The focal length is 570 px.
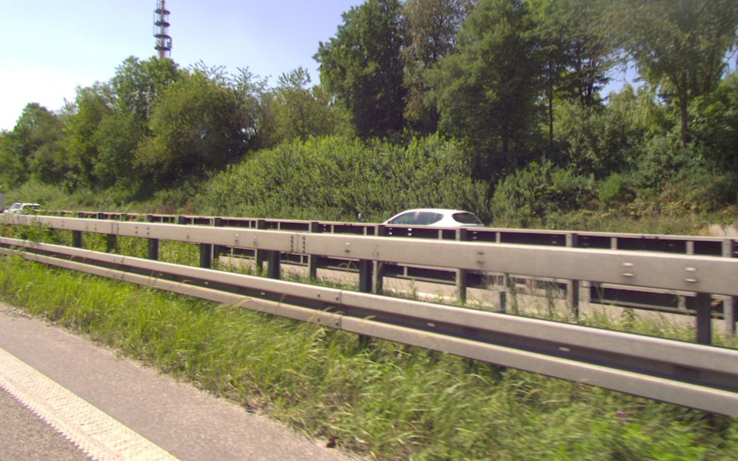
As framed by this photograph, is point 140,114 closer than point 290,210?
No

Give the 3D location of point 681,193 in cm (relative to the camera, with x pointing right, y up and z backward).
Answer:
(1422, 160, -2492)

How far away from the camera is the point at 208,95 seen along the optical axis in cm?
5615

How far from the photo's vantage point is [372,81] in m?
39.5

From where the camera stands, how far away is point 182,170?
6393cm

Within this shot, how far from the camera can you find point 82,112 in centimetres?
7188

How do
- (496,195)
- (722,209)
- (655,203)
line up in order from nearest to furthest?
(722,209) < (655,203) < (496,195)

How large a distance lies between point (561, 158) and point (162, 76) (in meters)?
49.9

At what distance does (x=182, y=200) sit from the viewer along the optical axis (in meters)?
55.1

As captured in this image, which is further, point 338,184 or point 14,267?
point 338,184

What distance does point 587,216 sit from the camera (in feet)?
87.6

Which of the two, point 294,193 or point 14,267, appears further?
point 294,193

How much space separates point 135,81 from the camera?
6492 cm

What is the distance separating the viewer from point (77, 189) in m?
82.3

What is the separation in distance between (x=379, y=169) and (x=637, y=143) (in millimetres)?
15618

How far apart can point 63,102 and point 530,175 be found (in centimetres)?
6850

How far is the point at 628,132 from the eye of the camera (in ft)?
98.4

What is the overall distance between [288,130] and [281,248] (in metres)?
37.6

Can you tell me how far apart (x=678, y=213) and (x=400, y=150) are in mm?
17676

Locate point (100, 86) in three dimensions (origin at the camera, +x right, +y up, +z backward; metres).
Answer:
(-33.81, 17.68, -72.33)

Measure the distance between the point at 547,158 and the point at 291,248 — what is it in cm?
1674

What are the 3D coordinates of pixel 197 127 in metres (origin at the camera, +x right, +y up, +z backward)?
(-16.73, 9.90, -55.91)

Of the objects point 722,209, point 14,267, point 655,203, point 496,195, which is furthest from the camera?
point 496,195
